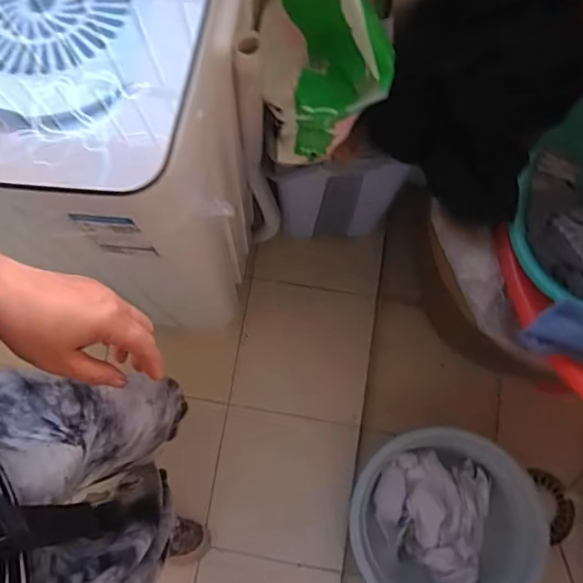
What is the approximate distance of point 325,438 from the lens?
130.3 centimetres

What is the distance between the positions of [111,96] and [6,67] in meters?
0.119

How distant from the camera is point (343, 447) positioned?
1.294 metres

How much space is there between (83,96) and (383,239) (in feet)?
3.186

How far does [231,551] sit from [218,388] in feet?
1.170

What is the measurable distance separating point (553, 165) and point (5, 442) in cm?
77.5

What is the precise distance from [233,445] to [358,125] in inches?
30.88

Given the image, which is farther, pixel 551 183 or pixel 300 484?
pixel 300 484

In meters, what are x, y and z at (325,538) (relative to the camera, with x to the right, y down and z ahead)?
(0.074, 0.542, 1.257)

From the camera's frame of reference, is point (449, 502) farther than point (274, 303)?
No

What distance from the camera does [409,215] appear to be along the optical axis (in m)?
1.369

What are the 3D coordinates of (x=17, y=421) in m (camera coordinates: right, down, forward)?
(-0.273, 0.129, 0.556)

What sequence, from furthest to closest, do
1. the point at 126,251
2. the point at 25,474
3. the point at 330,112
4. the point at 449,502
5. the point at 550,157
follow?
1. the point at 449,502
2. the point at 550,157
3. the point at 330,112
4. the point at 126,251
5. the point at 25,474

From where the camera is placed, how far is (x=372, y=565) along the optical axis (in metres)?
1.224

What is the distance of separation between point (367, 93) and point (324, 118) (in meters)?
0.064

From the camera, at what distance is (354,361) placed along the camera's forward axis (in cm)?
136.1

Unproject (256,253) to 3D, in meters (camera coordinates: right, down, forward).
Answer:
(-0.086, -0.092, 1.368)

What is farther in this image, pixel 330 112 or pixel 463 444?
pixel 463 444

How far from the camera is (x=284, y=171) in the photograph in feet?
3.134

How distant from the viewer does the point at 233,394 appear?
4.382 ft

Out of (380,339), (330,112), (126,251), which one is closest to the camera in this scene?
(126,251)

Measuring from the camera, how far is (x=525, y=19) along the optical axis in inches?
30.06

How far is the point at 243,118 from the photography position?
794mm
